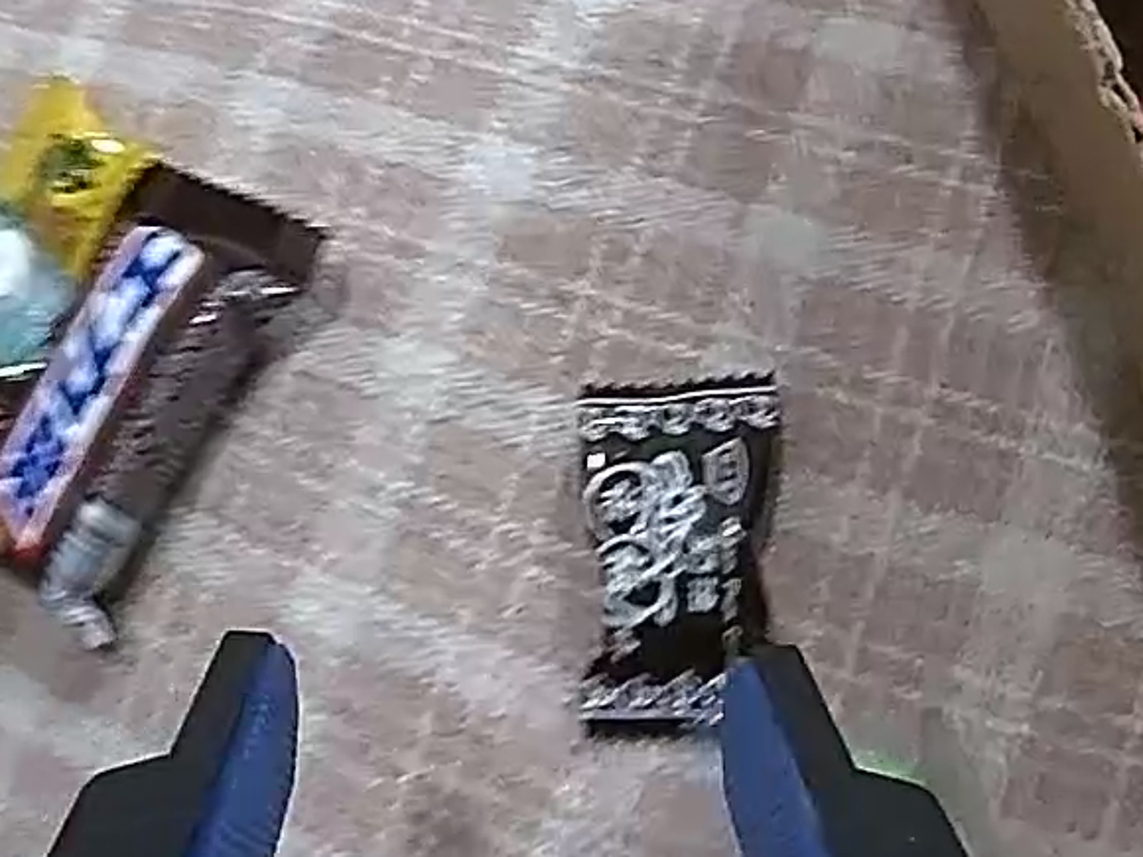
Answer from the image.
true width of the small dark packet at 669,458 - 22 millimetres
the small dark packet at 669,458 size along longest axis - 49 millimetres
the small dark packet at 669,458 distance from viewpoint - 168 millimetres
